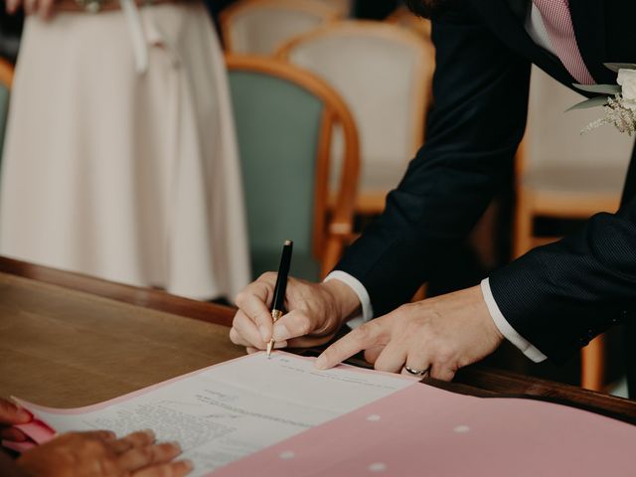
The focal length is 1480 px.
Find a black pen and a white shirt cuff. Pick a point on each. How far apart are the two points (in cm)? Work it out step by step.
Black pen: pixel (280, 287), depth ≈ 160.5 cm
White shirt cuff: pixel (508, 327), depth ≈ 157.6 cm
Gap across the image ≈ 24.7 cm
Depth gap = 160.5 - 157.6 = 2.9 cm
Distance = √(gap across the image² + depth gap²) = √(24.7² + 2.9²) = 24.9 cm
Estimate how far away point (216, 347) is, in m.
1.578
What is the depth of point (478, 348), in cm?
155.5
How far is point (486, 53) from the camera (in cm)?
181.4
